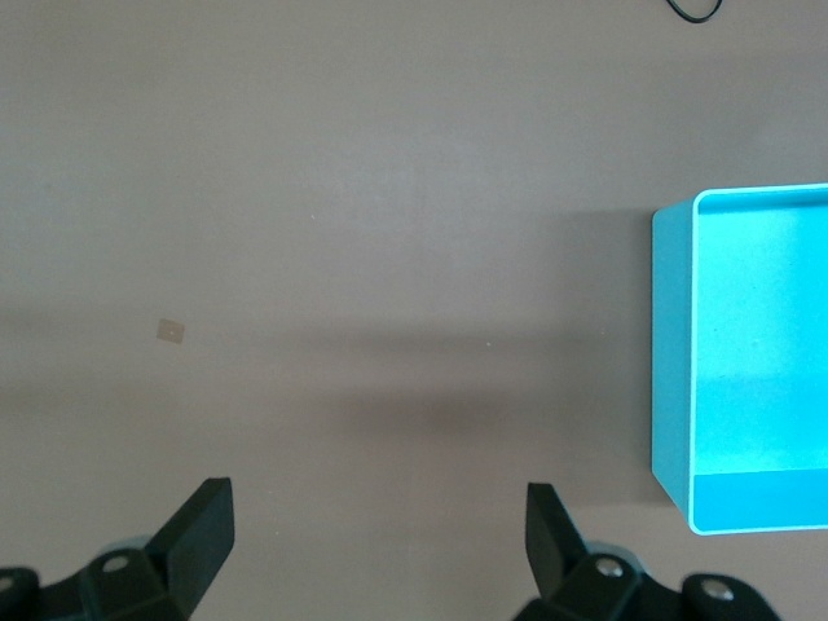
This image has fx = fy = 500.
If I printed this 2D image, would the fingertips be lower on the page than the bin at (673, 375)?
yes
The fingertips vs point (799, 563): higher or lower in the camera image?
higher
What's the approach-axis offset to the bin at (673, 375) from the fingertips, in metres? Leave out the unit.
0.324
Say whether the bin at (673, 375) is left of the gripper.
no
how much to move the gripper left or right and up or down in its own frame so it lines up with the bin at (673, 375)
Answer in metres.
right by 0.268 and down by 0.041
